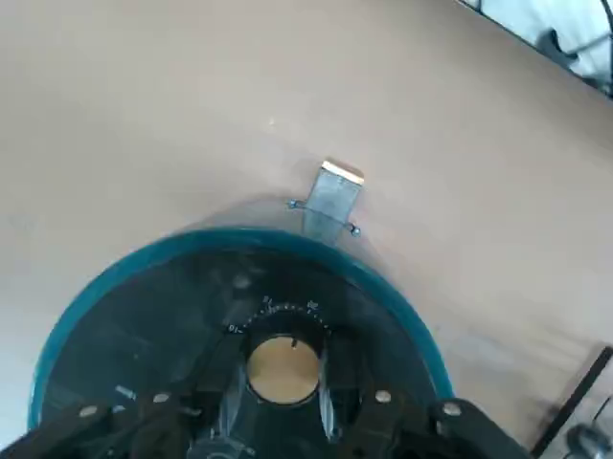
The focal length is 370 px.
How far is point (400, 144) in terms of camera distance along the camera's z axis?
1.360 ft

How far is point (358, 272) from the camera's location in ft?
0.559

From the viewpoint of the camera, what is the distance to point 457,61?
40.3 cm

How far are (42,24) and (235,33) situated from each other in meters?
0.211

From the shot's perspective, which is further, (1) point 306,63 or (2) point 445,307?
(2) point 445,307

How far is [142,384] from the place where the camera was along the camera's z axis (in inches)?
6.87

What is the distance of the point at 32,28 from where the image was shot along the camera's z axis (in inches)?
15.86

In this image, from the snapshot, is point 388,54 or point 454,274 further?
point 454,274

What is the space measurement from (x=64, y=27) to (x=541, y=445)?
29.08 inches

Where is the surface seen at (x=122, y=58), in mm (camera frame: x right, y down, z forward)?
(-207, -194, 406)

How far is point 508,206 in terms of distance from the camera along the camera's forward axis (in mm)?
422

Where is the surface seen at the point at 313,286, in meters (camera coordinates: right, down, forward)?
(0.002, 0.024, 0.169)

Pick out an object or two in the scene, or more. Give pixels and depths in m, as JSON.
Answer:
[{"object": "black round top panel", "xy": [164, 326], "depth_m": 0.171}]

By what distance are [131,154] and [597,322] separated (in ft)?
1.900

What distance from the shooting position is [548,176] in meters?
0.417

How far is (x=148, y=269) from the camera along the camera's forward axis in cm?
16.9

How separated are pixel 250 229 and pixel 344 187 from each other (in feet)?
0.437
